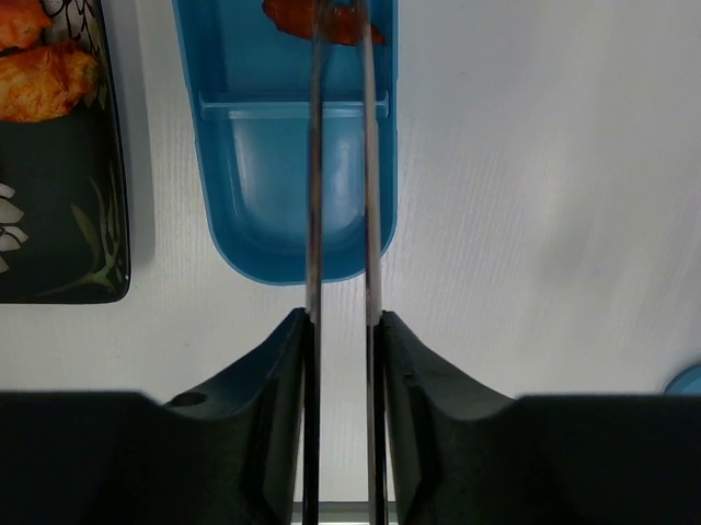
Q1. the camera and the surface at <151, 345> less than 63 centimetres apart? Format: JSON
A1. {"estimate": true}

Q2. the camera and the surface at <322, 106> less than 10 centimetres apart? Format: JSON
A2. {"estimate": false}

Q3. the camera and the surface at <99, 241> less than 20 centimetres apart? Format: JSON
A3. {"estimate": false}

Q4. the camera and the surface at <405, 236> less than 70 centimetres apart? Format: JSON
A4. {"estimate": true}

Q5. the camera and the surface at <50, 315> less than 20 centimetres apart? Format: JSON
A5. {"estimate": false}

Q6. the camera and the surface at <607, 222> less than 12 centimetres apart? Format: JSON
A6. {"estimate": false}

